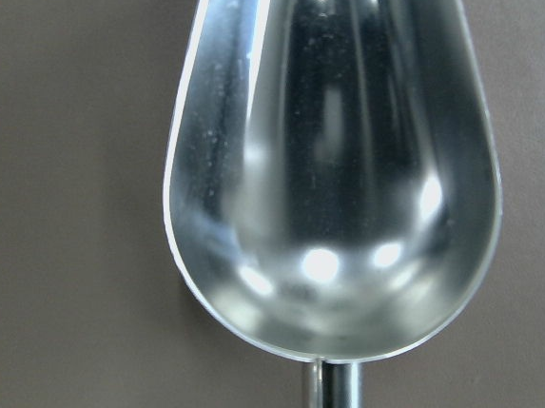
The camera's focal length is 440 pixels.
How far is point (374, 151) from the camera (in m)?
0.151
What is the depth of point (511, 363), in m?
0.175
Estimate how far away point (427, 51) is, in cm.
15.3
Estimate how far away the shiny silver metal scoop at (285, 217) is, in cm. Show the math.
Actual size ≈ 11.1 cm
Endpoints: (165, 217), (499, 217)
Apparent size = 499 − 165 = 334 px
Distance = focal length × actual size ÷ apparent size = 440 × 11.1 ÷ 334 = 14.6 cm
